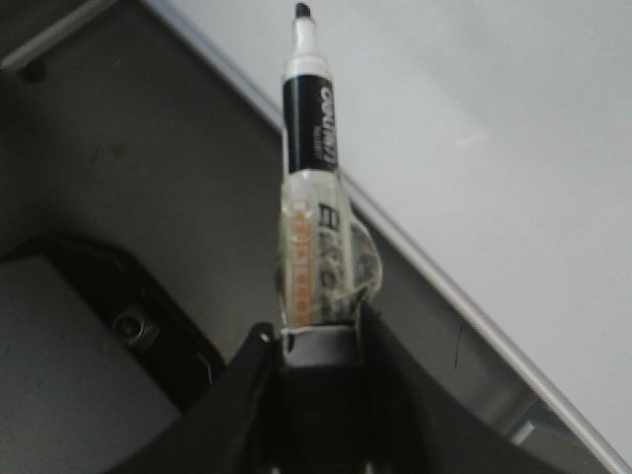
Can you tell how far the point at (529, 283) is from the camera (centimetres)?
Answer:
Around 33.5 centimetres
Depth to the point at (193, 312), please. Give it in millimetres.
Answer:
Around 1018 millimetres
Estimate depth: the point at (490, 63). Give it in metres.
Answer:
Around 0.282 metres
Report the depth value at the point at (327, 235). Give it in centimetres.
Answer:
Around 12.1 centimetres
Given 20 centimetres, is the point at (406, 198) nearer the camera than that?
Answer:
No
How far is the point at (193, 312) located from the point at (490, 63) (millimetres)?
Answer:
Around 860 millimetres
